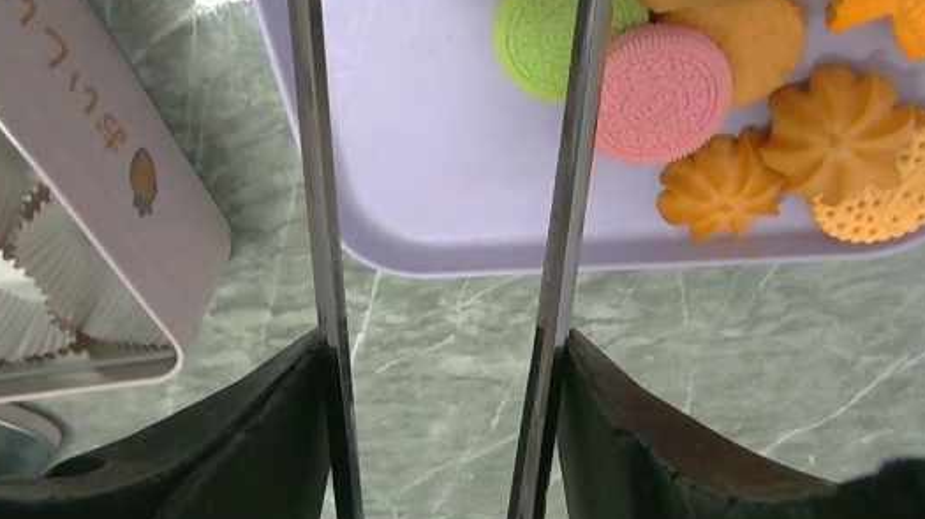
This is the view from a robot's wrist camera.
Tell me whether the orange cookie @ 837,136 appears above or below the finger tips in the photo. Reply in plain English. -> In the photo, the orange cookie @ 837,136 is above the finger tips.
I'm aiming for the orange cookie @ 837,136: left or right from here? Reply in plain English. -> To center on the orange cookie @ 837,136, the arm must translate right.
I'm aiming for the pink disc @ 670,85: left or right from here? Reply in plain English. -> To center on the pink disc @ 670,85, the arm must translate right.
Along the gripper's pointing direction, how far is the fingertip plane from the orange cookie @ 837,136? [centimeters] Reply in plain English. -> Projected onto the approach axis, the distance from the fingertips to the orange cookie @ 837,136 comes to 7.5cm.
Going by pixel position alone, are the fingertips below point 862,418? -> No.
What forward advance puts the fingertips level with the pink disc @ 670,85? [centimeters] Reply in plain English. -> The remaining forward travel before the fingers are even with the pink disc @ 670,85 is 8.1cm.
